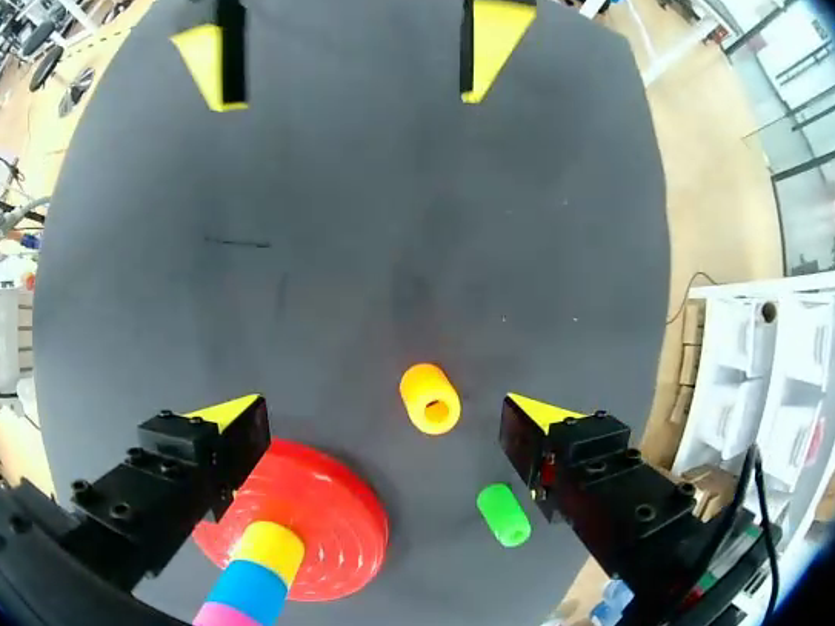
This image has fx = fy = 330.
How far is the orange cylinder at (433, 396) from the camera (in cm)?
17.8
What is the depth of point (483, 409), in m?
0.209
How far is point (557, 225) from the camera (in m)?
0.216
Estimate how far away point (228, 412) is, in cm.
8.5
